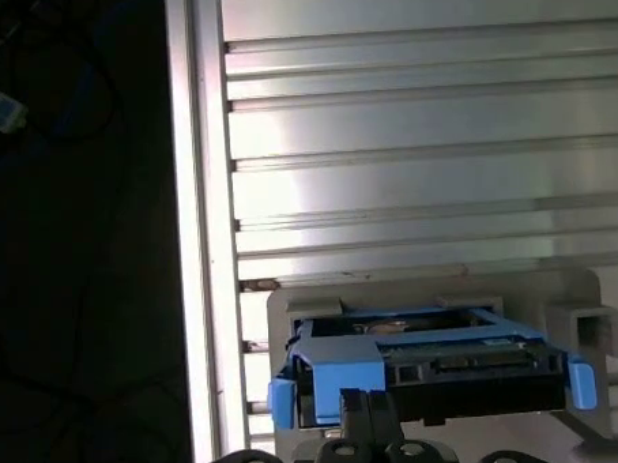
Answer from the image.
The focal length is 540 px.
distance camera to the grey holder at (579, 323): 0.334 m
depth at the disk at (443, 364): 0.202 m
range to the spot at pixel (139, 204): 1.194 m
the spot at pixel (256, 146) observed depth: 0.358 m
the grey holder at (579, 323)–the spot at pixel (67, 125) distance: 1.148 m
nearer the camera, the spot at pixel (462, 244) or the spot at pixel (70, 288): the spot at pixel (462, 244)
